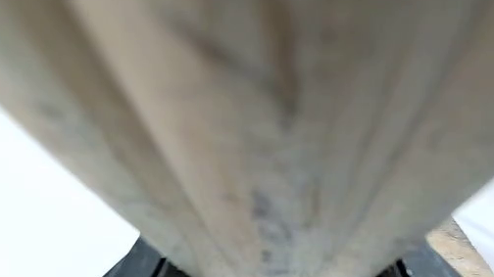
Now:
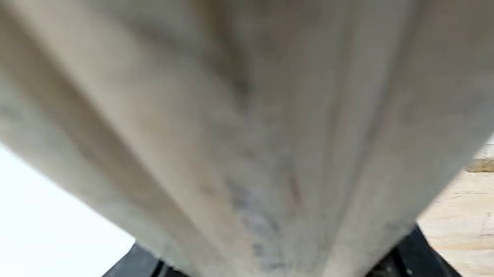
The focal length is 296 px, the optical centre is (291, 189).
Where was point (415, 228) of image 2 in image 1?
on the gripper
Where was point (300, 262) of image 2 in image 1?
moved
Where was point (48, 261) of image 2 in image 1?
out of view
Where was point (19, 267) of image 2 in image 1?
out of view
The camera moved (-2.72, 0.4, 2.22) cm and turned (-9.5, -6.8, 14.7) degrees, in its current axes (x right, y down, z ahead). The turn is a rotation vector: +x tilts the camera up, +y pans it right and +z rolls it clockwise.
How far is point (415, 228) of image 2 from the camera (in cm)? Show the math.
In image 1: it moves with the camera, so can't triangulate
Estimated depth ≈ 7.0 cm
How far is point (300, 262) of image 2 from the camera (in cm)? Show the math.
In image 1: it moved, so can't triangulate
Estimated depth ≈ 6.3 cm
